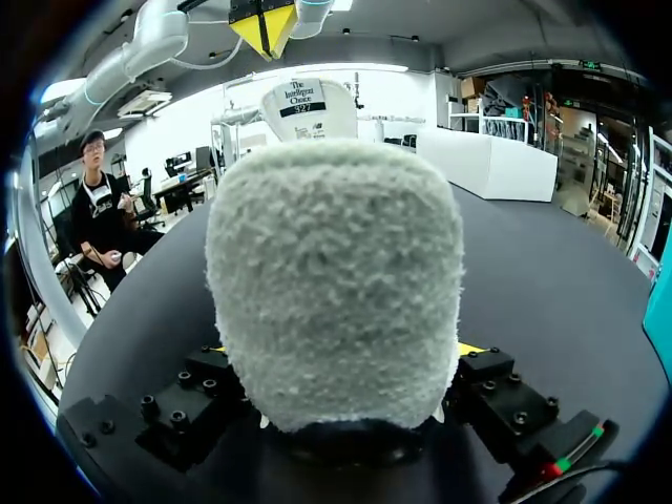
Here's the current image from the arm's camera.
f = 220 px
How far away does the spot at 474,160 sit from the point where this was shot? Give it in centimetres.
Approx. 40.1 centimetres

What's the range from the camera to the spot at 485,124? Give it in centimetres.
Approx. 278.1 centimetres

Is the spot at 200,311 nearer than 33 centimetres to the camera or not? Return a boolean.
True

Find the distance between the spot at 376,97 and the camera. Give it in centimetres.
Approx. 345.9 centimetres

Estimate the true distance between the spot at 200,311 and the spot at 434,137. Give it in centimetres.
Approx. 66.5 centimetres

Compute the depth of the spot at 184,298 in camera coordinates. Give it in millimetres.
Approx. 176 millimetres

